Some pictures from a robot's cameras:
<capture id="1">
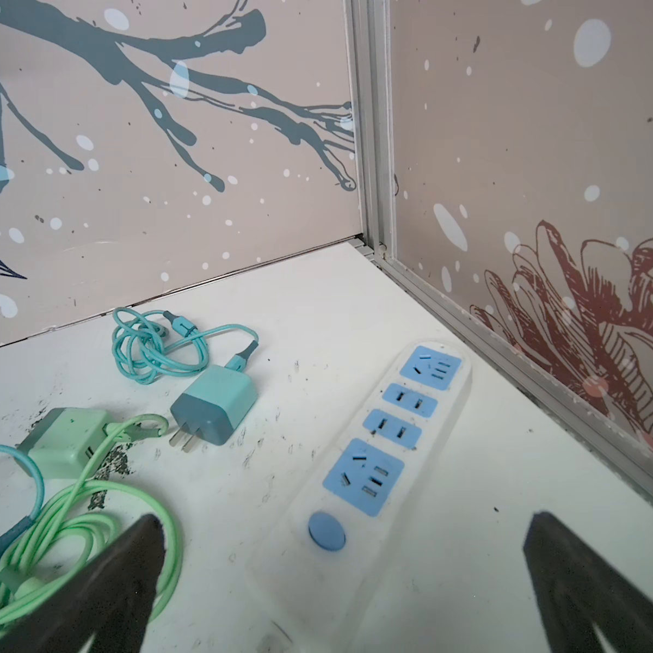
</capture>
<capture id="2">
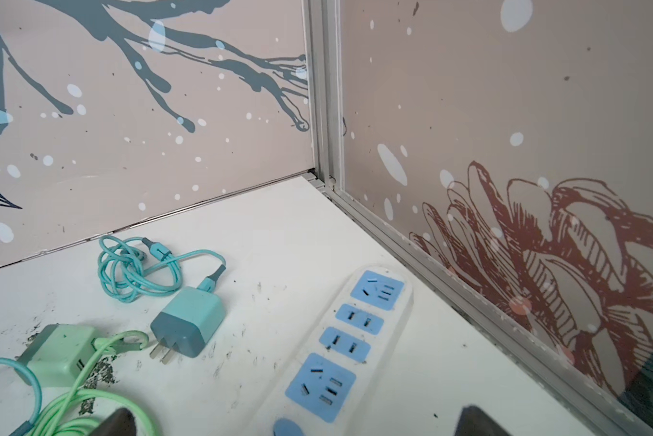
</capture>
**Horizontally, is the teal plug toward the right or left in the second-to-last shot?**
left

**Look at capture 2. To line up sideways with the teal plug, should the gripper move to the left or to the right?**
left

